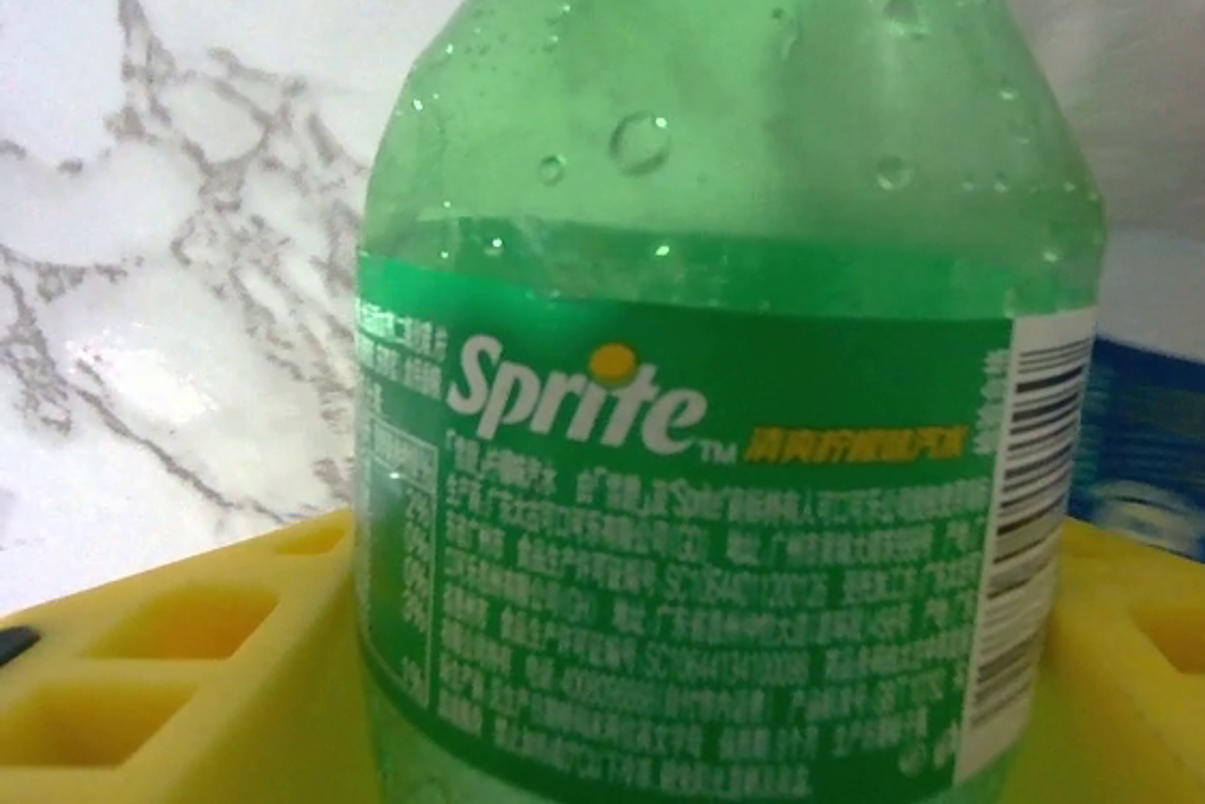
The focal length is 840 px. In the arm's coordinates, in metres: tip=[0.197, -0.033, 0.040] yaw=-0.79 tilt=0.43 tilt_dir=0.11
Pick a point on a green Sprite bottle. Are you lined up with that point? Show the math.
Green Sprite bottle: pixel (719, 421)
Spot straight below the gripper: (691, 547)
Gap right in the picture ~ -0.009 m (measured parallel to the ground, though from here the point appears right of the landing spot)
Gap up in the picture ~ 0.028 m
Picture right, in the arm's axes = (cos(yaw), sin(yaw)) = (cos(-0.79), sin(-0.79)) = (0.704, -0.710)
Picture up, in the arm's axes = (-sin(yaw), cos(yaw)) = (0.710, 0.704)
Move = gap right * picture right + gap up * picture up = -0.009 * (0.704, -0.710) + 0.028 * (0.710, 0.704) = (0.014, 0.026) m
New position = tip + move = (0.197, -0.033) + (0.014, 0.026) = (0.211, -0.007) m
Length of the move = sqrt(0.014**2 + 0.026**2) = 0.030 m
Lined up (within 0.02 m)? 0.030 >= 0.02, so no
